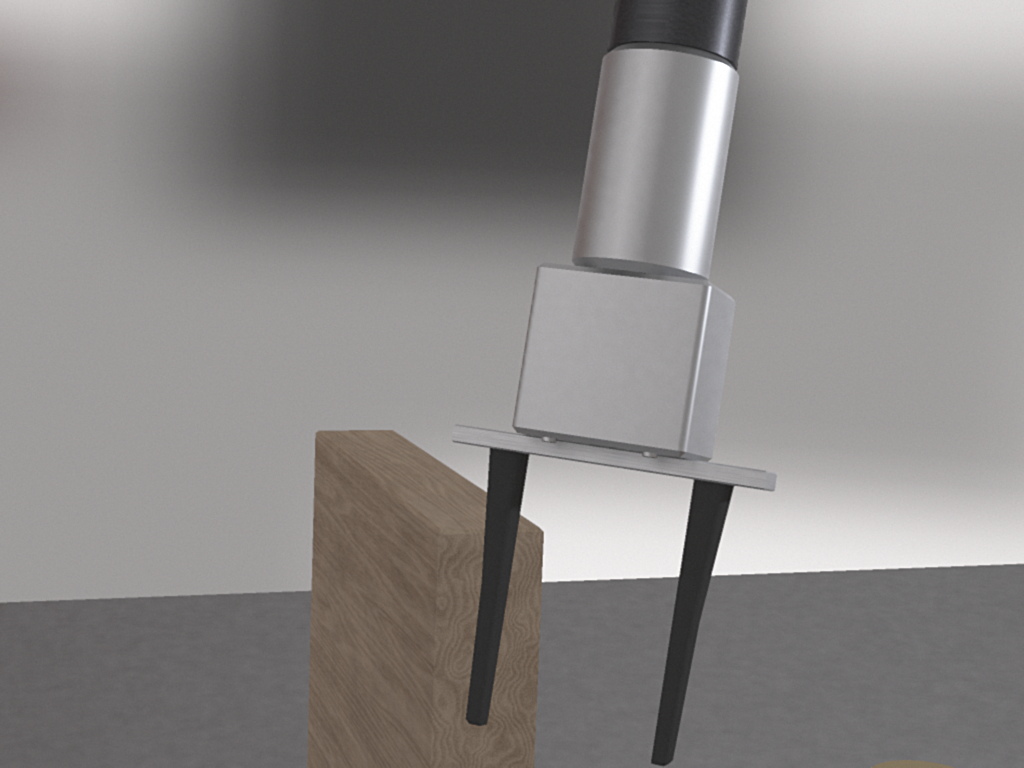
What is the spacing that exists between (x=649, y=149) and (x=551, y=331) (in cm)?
6.6

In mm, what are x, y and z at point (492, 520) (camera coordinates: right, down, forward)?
(-6, 45, 546)

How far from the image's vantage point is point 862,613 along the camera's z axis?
518.2 centimetres

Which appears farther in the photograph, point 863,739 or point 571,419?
point 863,739

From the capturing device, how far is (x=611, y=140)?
0.529 metres

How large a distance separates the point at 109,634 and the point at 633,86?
4.332 m

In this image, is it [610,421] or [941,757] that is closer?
[610,421]

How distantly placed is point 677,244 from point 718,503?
0.083 metres

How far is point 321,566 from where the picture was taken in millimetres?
2181

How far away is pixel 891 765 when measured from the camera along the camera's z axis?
0.893m

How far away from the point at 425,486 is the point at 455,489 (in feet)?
0.117

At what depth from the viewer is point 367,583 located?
191.8 cm

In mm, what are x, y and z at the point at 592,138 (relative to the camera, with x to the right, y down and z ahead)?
(26, -80, 540)

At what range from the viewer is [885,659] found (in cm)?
467.9

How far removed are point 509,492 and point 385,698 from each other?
1.332 meters

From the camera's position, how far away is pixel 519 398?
53.2 centimetres

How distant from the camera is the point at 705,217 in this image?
1.736 ft

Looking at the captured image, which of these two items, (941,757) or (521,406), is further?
(941,757)

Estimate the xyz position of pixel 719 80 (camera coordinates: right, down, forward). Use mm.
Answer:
(66, -97, 529)

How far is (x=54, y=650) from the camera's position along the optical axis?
4.451 meters

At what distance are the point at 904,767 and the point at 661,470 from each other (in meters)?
0.439
